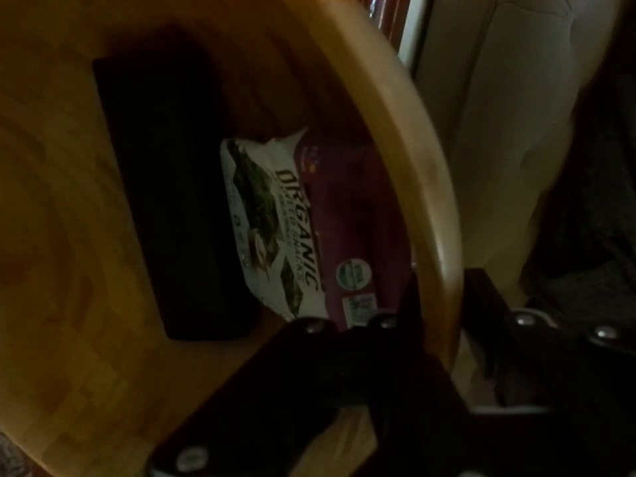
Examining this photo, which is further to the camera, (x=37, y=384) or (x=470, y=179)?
(x=470, y=179)

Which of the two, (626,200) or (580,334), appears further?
(626,200)

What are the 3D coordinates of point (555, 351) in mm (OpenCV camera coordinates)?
(53, 25, 104)

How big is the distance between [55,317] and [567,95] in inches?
24.03

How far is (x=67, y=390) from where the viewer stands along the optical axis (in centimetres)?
26.1

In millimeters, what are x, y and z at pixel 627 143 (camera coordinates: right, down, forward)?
(410, -126, 612)

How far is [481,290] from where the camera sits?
0.136 m

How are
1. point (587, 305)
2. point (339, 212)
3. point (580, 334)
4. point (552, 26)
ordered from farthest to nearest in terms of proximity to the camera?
1. point (587, 305)
2. point (552, 26)
3. point (339, 212)
4. point (580, 334)

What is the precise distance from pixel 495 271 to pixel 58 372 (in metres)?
0.579

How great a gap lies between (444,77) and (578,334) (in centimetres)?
50.0

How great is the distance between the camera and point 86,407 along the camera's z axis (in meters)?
0.258

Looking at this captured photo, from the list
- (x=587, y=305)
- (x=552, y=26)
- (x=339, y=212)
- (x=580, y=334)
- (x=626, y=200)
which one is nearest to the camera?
(x=580, y=334)

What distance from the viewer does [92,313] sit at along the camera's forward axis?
0.273 m

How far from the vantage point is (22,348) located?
262 millimetres

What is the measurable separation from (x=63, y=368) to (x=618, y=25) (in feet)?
2.397

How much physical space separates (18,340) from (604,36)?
27.93 inches

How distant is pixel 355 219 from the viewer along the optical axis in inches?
6.18

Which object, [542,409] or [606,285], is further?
[606,285]

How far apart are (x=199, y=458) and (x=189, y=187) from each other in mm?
139

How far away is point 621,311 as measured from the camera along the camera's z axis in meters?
0.681

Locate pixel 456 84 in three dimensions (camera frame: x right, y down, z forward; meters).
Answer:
(0.164, -0.182, 0.564)

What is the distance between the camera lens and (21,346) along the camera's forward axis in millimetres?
262

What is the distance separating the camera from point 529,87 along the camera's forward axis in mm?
558
